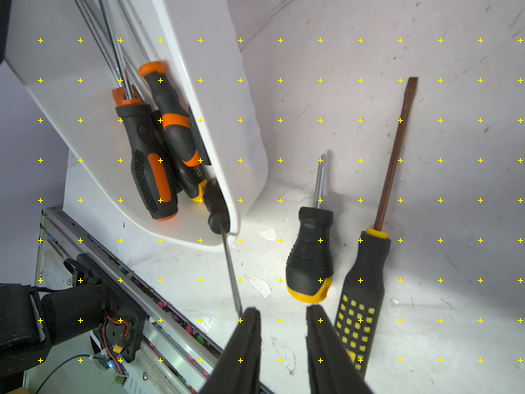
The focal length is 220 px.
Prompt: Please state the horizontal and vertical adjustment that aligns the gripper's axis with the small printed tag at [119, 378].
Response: left by 21.2 centimeters; down by 23.9 centimeters

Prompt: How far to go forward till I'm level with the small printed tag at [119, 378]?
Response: 9.1 centimeters

